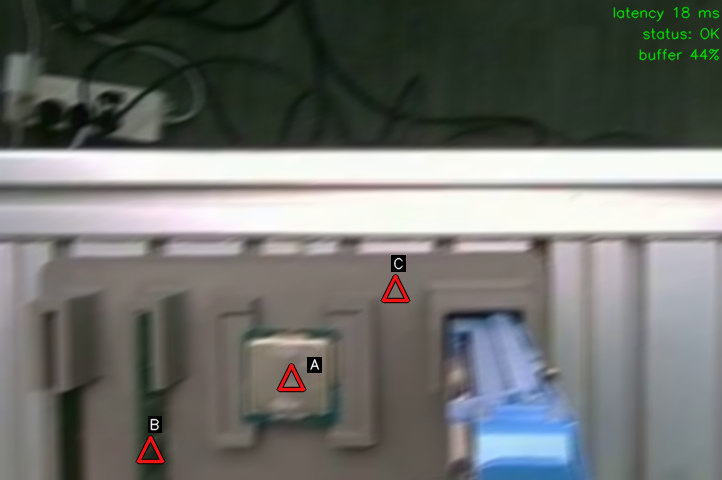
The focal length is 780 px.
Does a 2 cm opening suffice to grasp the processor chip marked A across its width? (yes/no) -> No.
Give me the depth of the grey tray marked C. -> Approximately 31.8 cm.
